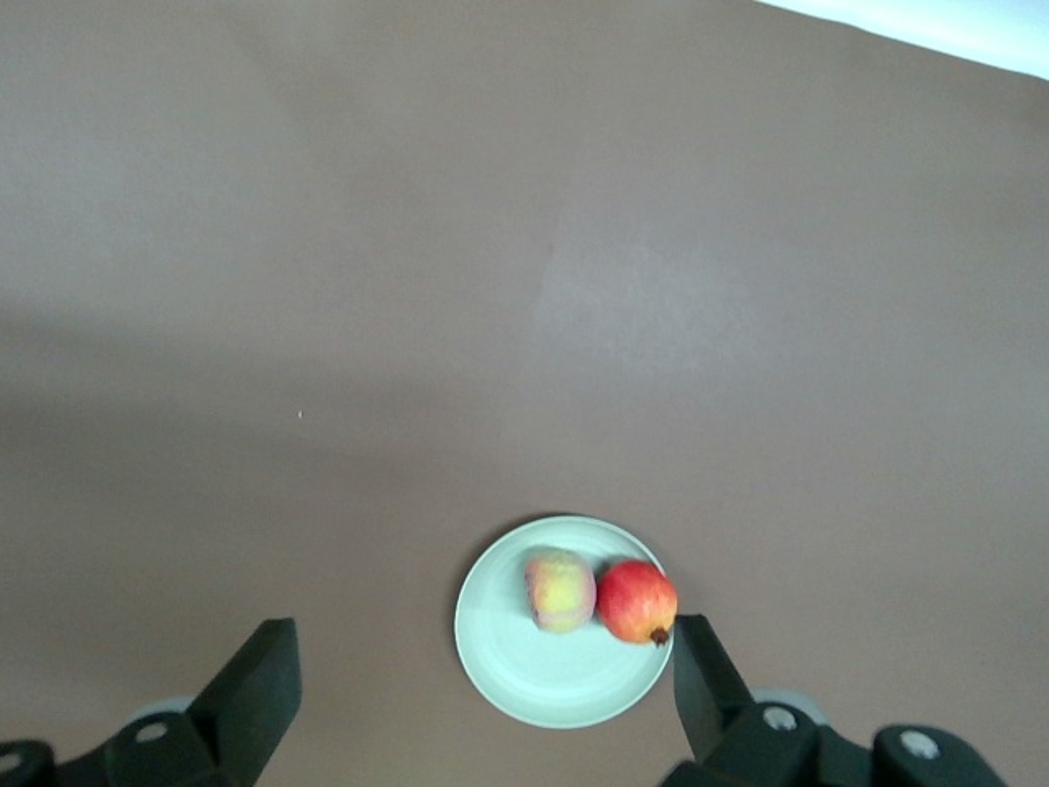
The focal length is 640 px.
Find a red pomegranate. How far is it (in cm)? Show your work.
Pixel: (636, 604)
Edge pixels: (637, 561), (637, 643)
Apparent size = 643 - 561 = 82 px
Real size ~ 7.7 cm
Distance = focal length * real size / apparent size = 640 * 7.7 / 82 = 60.1 cm
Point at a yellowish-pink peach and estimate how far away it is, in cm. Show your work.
Pixel: (558, 591)
Edge pixels: (560, 550), (560, 633)
Apparent size = 633 - 550 = 83 px
Real size ~ 8.0 cm
Distance = focal length * real size / apparent size = 640 * 8.0 / 83 = 61.7 cm
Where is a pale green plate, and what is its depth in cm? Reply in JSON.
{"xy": [535, 673], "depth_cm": 66.4}
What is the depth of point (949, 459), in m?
0.66
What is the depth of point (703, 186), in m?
0.62
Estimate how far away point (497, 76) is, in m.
0.60
